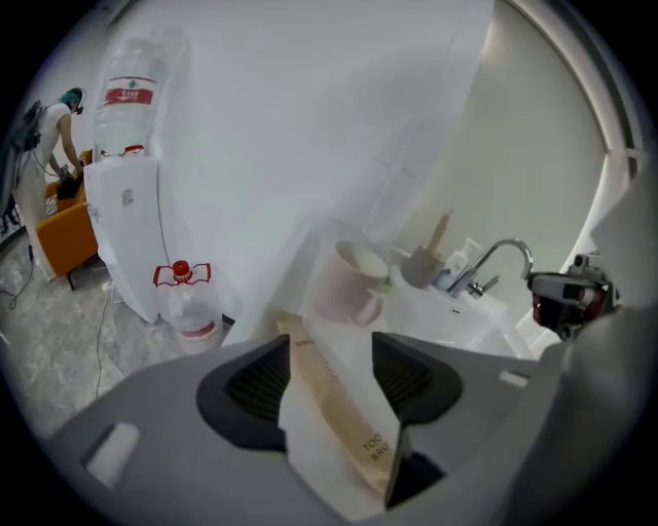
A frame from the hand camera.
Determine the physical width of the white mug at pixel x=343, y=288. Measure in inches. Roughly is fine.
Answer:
About 3 in, judging by the image.
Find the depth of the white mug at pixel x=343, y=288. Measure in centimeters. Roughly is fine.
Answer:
18 cm from the camera.
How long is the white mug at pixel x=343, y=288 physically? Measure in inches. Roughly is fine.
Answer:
About 4 in, I think.
